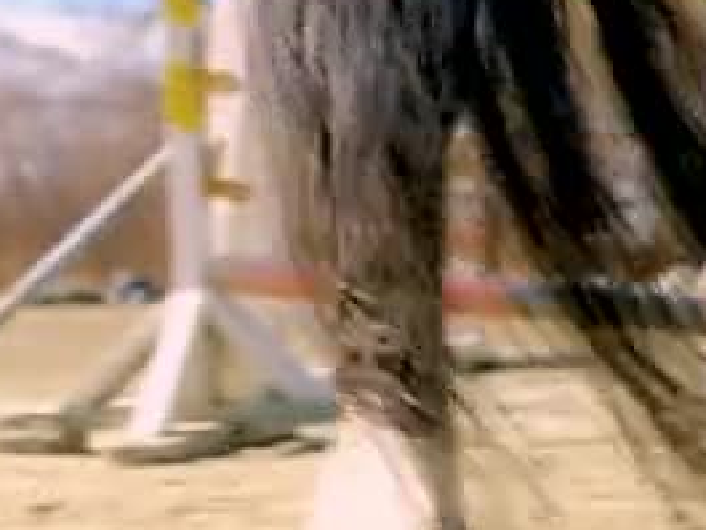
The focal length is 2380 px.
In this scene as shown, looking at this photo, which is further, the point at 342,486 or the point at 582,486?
the point at 582,486

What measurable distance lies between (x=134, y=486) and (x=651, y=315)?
263 centimetres

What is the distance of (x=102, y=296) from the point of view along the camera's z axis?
752 inches

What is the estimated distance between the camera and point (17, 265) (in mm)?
24476

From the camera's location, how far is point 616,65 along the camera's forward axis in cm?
185

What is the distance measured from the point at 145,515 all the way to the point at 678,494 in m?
2.10

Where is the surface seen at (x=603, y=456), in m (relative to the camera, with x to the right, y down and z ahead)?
(0.43, 0.33, 4.10)

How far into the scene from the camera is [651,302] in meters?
1.81

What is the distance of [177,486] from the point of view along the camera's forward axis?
4.28 m

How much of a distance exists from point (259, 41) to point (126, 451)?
10.1ft

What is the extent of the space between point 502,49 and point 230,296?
3499 millimetres

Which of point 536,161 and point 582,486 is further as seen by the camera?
point 582,486

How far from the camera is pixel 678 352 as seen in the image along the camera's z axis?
5.97 feet

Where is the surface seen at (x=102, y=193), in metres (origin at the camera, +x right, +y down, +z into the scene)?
(-2.67, -0.77, 25.32)

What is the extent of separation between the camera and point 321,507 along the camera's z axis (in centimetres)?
163

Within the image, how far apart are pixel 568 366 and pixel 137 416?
3244 mm

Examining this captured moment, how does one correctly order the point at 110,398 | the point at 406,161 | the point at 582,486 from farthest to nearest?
the point at 110,398, the point at 582,486, the point at 406,161

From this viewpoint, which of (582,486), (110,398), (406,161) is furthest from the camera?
(110,398)

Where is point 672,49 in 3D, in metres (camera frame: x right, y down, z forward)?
(0.25, -0.17, 1.91)

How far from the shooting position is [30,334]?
12462mm

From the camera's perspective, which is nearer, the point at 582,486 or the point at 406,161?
the point at 406,161

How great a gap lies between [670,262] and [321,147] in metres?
0.31

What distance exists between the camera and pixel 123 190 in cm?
535
